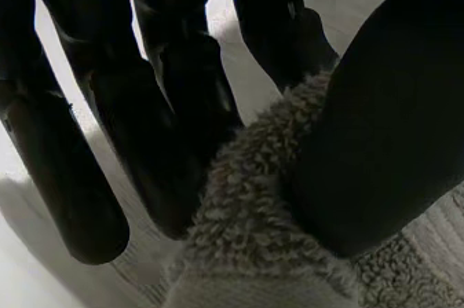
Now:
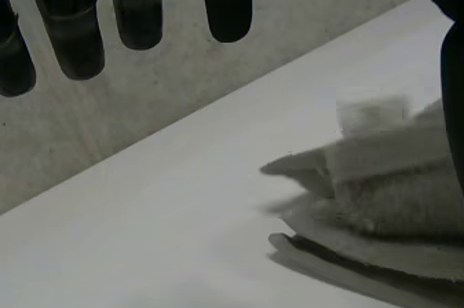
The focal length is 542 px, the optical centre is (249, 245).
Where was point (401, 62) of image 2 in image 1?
out of view
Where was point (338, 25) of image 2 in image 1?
out of view
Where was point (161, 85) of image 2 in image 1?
out of view
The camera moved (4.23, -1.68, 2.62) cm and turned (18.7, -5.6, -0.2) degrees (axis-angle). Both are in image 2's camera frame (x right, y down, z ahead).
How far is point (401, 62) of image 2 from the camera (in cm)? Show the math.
Match in image 1: out of view, so can't triangulate
Depth ≈ 64.2 cm
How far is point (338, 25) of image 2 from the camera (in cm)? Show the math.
Match in image 1: out of view, so can't triangulate
Depth ≈ 83.0 cm
